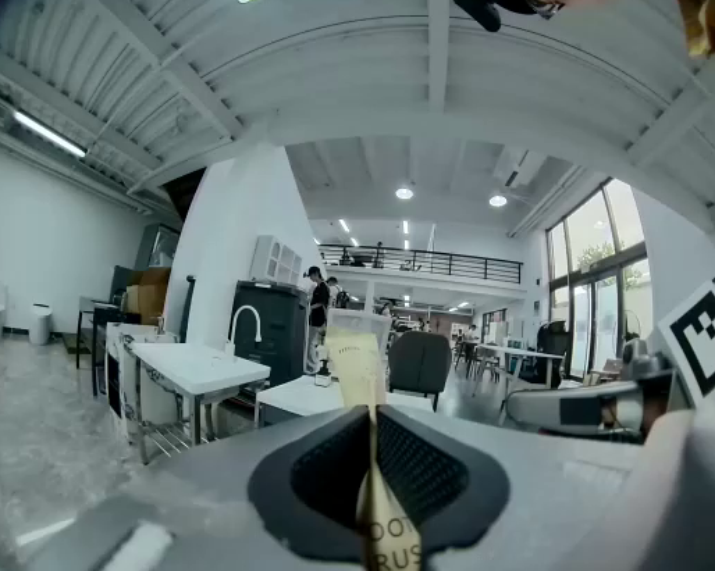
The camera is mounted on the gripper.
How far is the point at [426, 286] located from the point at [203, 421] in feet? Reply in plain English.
About 18.4 ft apart.
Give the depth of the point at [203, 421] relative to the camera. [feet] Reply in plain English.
Depth: 3.0 ft.
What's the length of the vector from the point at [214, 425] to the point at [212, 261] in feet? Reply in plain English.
It comes to 4.1 ft.
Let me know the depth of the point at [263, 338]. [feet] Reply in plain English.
It's about 4.9 ft away.
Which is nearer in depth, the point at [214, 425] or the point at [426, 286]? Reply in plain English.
The point at [214, 425], it seems.
